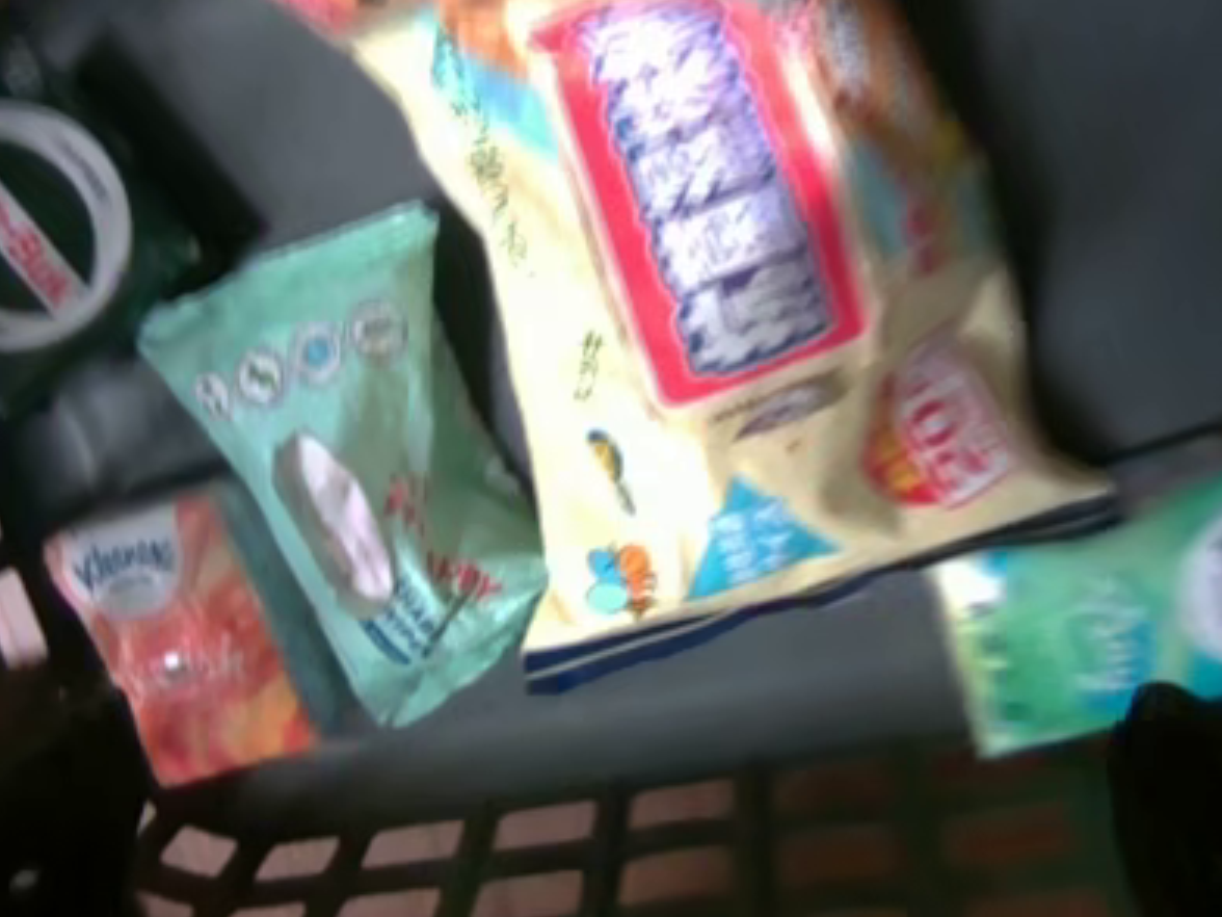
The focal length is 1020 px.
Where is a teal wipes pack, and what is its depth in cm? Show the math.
Pixel: (300, 357)
Edge pixels: (272, 252), (481, 671)
Size in pixels = √((481 − 272)² + (671 − 252)²) = 468 px
Actual size ≈ 11.2 cm
Distance = focal length × actual size / size in pixels = 1020 × 11.2 / 468 = 24.4 cm
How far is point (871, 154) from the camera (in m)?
0.188
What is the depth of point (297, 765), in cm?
28.7
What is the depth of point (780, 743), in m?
0.259
